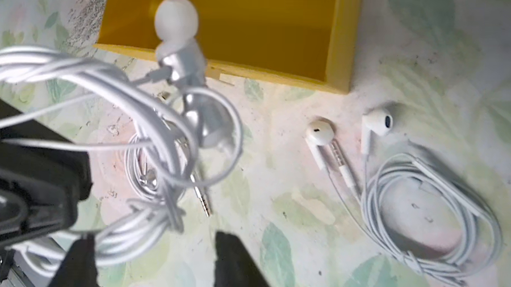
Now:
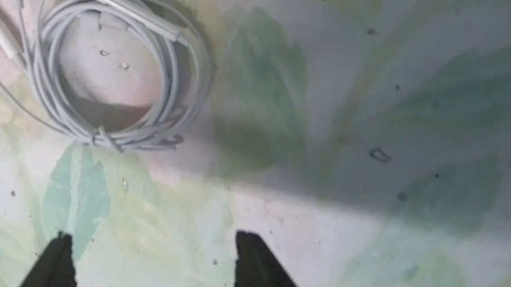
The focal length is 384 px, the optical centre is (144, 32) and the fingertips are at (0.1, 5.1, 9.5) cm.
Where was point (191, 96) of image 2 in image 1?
[479, 256]
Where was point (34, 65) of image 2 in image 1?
[366, 196]
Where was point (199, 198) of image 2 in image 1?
out of view
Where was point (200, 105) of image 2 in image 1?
[488, 266]
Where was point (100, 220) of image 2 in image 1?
out of view
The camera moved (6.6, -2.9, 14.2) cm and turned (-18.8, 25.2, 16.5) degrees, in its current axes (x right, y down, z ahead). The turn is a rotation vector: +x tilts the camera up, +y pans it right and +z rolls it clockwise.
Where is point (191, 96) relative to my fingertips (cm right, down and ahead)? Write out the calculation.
Match in image 1: (479, 256)
Lens distortion: small
Without the rotation = (479, 256) rotated by (18.8, -25.2, -16.5) degrees = (259, 28)
Disparity in x = 259 - 191 = 68 px
Pixels from centre = 259 - 144 = 115 px
Depth = (focal length · move right - pixels from centre · move ahead) / disparity = (384 · 6.6 - 115 · 14.2) / 68 = (2534.4 - 1633) / 68 = 901.4 / 68 = 13.3 cm
Right of the camera ≈ 1.6 cm
Down from the camera ≈ 2.0 cm
From the fingertips = (right, down, depth) - fingertips = (1.6, 2.0, 13.3) - (0.1, 5.1, 9.5) = (1.5, -3.1, 3.8) cm
Between the fingers? no
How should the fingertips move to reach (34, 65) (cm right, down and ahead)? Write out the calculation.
Match in image 1: (366, 196)
Lens distortion: small
Without the rotation = (366, 196) rotated by (18.8, -25.2, -16.5) degrees = (184, 15)
Disparity in x = 184 - 34 = 150 px
Pixels from centre = 184 - 144 = 40 px
Depth = (focal length · move right - pixels from centre · move ahead) / disparity = (384 · 6.6 - 40 · 14.2) / 150 = (2534.4 - 568) / 150 = 1966.4 / 150 = 13.1 cm
Right of the camera = (x - centre x) · depth / focal length = (34 - 144) · 13.1 / 384 = -3.8 cm
Down from the camera = (y - centre y) · depth / focal length = (65 - 32) · 13.1 / 384 = 1.1 cm
From the fingertips = (right, down, depth) - fingertips = (-3.8, 1.1, 13.1) - (0.1, 5.1, 9.5) = (-3.9, -4.0, 3.6) cm
Between the fingers? no
